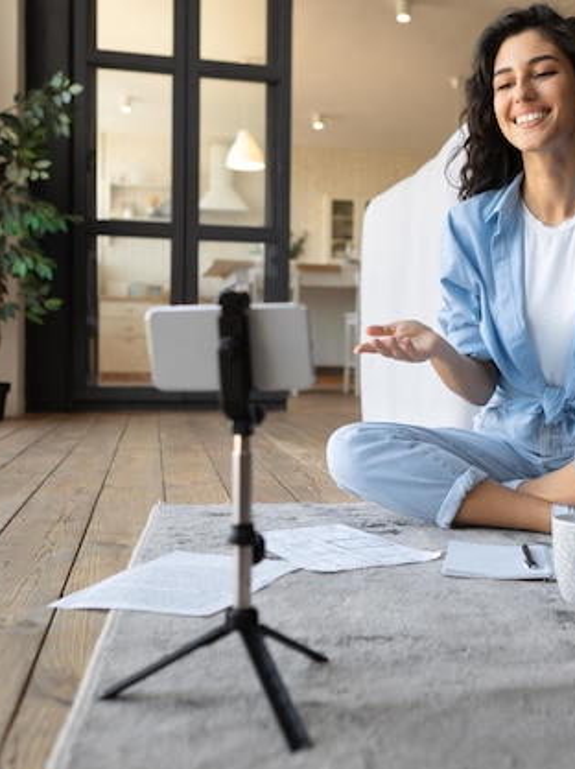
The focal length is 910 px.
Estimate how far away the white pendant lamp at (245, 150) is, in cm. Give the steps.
Edges: (245, 129), (245, 172)
Real size ≈ 21.3 cm
Size in the image = 172 − 129 = 43 px
Depth = focal length × real size / size in the image = 910 × 21.3 / 43 = 450.8 cm
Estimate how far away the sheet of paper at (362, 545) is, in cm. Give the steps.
Edges: (291, 564), (441, 550)
Real size ≈ 23.3 cm
Size in the image = √((441 − 291)² + (564 − 550)²) = 151 px
Depth = focal length × real size / size in the image = 910 × 23.3 / 151 = 140.4 cm
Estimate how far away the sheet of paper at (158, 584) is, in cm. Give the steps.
Edges: (50, 605), (295, 567)
Real size ≈ 32.3 cm
Size in the image = √((295 − 50)² + (605 − 567)²) = 248 px
Depth = focal length × real size / size in the image = 910 × 32.3 / 248 = 118.5 cm
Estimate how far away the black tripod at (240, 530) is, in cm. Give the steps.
Edges: (224, 290), (120, 695)
Real size ≈ 36.4 cm
Size in the image = √((224 − 120)² + (695 − 290)²) = 418 px
Depth = focal length × real size / size in the image = 910 × 36.4 / 418 = 79.2 cm
